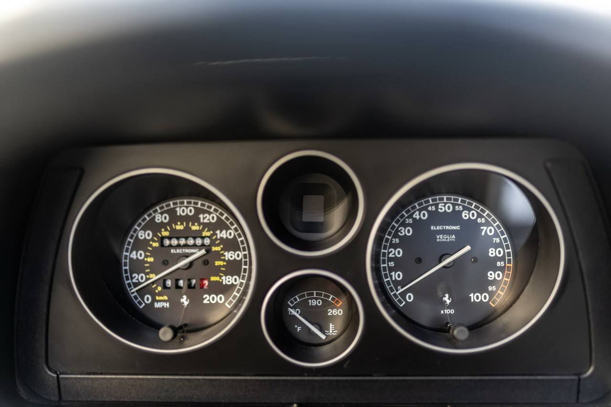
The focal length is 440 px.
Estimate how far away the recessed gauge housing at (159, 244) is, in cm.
29.6
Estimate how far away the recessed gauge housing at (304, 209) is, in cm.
28.3
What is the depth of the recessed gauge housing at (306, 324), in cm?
28.7
